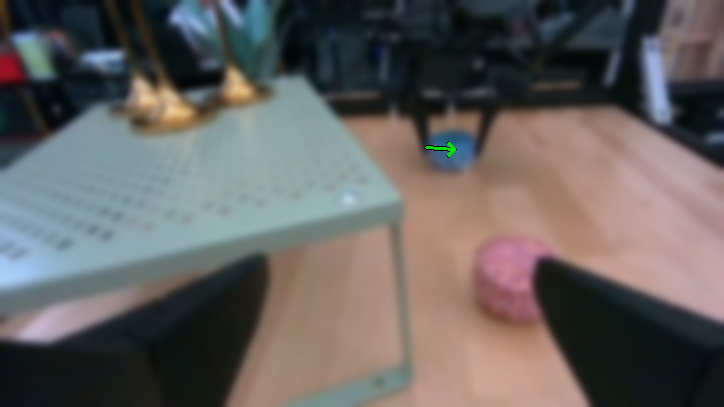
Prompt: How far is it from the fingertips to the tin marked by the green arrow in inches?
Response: about 15.8 in

